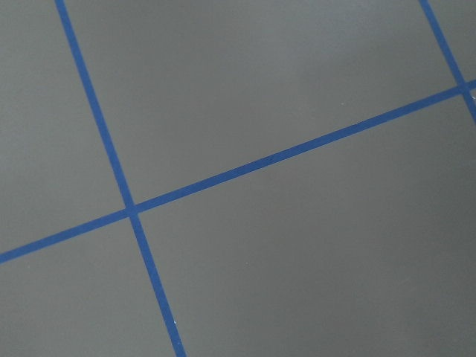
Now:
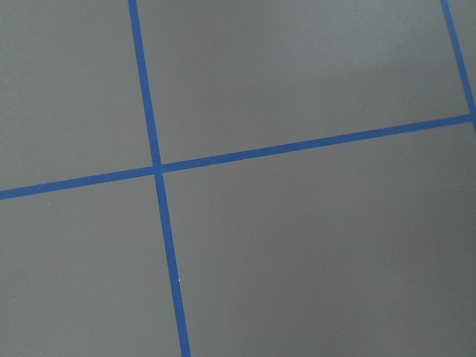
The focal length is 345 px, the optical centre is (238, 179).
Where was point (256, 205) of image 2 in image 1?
[241, 229]
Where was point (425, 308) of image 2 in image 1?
[440, 306]
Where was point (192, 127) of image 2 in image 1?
[159, 159]
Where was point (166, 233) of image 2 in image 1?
[152, 276]
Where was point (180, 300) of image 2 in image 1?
[179, 343]
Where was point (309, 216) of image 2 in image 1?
[299, 231]
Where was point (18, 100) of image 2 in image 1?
out of view
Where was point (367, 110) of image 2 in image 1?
[342, 104]
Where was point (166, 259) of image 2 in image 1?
[158, 302]
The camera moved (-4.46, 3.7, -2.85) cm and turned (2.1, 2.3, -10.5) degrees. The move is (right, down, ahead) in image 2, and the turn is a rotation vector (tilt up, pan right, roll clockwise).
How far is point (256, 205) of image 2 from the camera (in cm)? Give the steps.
Match in image 1: (241, 229)
Lens distortion: small
With the camera's turn undone = (241, 229) rotated by (-2.1, -2.3, 10.5) degrees = (217, 240)
Shift in x = 217 - 256 = -39 px
Pixels from centre = 217 - 238 = -21 px
Depth = (focal length * move right - pixels from centre * move ahead) / shift = (345 * (-4.46) - (-21) * (-2.85)) / (-39) = (-1538.7 - 59.85) / (-39) = -1598.55 / (-39) = 41.0 cm
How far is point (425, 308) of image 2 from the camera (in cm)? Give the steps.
Match in image 1: (440, 306)
Lens distortion: small
With the camera's turn undone = (440, 306) rotated by (-2.1, -2.3, 10.5) degrees = (398, 351)
Shift in y = 351 - 308 = 43 px
Pixels from centre = 351 - 179 = 172 px
Depth = (focal length * move down - pixels from centre * move ahead) / shift = (345 * 3.7 - 172 * (-2.85)) / 43 = (1276.5 - (-490.2)) / 43 = 1766.7 / 43 = 41.1 cm
